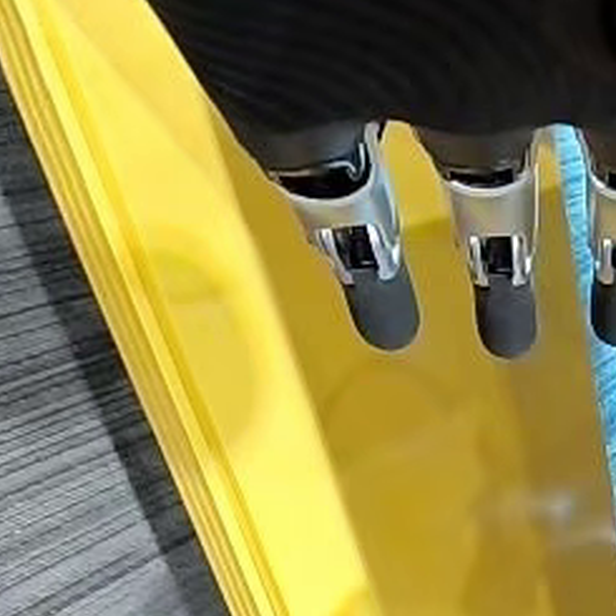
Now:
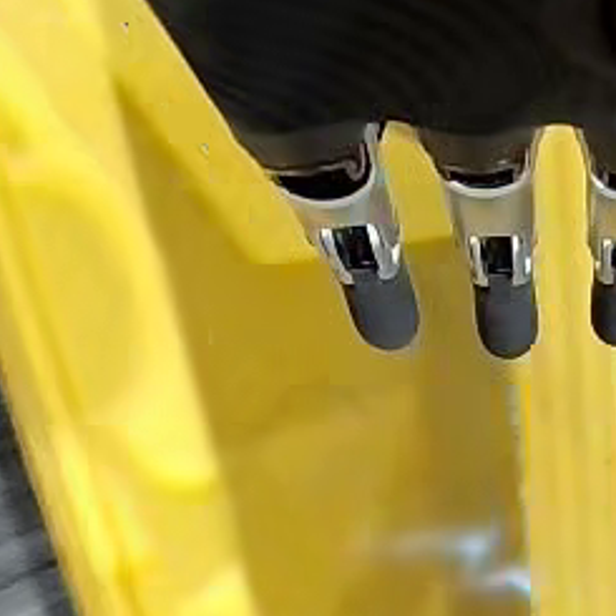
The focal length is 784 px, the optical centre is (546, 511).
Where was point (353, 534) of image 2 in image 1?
[448, 493]
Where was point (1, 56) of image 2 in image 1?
[94, 62]
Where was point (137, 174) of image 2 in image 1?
[224, 163]
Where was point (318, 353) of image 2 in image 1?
hidden
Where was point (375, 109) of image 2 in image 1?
on the gripper
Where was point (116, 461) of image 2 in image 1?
[234, 439]
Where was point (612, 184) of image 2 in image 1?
on the gripper
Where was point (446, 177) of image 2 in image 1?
on the gripper
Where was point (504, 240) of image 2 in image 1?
on the gripper
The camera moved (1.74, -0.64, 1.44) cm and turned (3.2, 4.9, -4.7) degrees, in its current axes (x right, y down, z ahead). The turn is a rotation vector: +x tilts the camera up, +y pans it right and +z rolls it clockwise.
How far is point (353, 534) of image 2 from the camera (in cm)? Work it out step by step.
In image 1: (448, 493)
Lens distortion: small
Without the rotation = (448, 493) rotated by (-3.2, -4.9, 4.7) degrees = (379, 526)
Disparity in x = 379 - 353 = 26 px
Pixels from centre = 379 - 546 = -167 px
Depth = (focal length * move right - pixels from centre * move ahead) / disparity = (784 * 1.74 - (-167) * 1.44) / 26 = (1364.16 - (-240.48)) / 26 = 1604.64 / 26 = 61.7 cm
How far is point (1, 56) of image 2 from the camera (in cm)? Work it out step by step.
In image 1: (94, 62)
Lens distortion: small
Without the rotation = (94, 62) rotated by (-3.2, -4.9, 4.7) degrees = (55, 58)
Disparity in x = 55 - 1 = 54 px
Pixels from centre = 55 - 546 = -491 px
Depth = (focal length * move right - pixels from centre * move ahead) / disparity = (784 * 1.74 - (-491) * 1.44) / 54 = (1364.16 - (-707.04)) / 54 = 2071.2 / 54 = 38.4 cm
